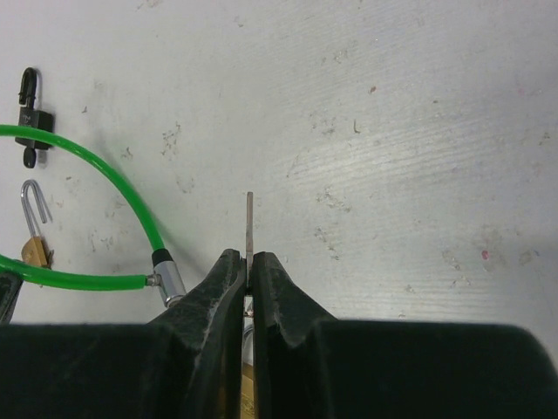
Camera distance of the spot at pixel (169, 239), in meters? 0.385
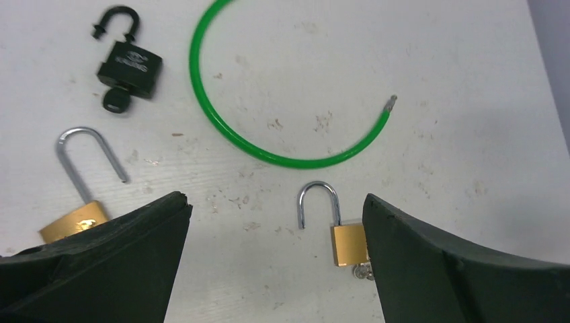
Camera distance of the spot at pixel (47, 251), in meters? 0.074
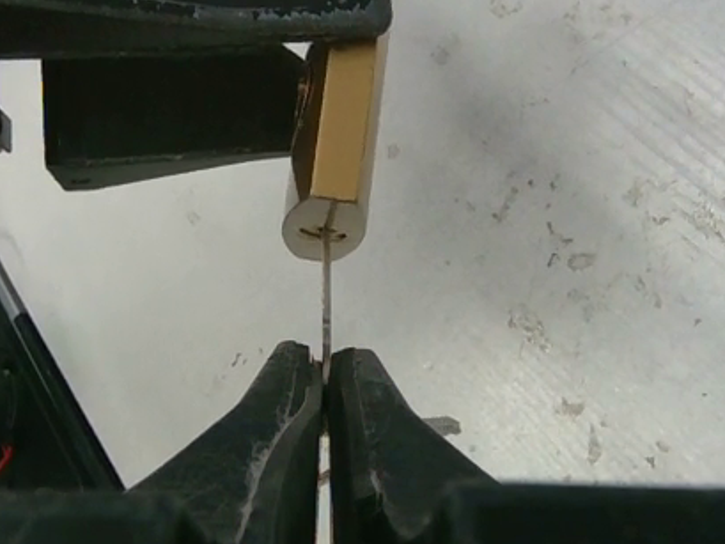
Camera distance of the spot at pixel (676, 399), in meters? 0.272
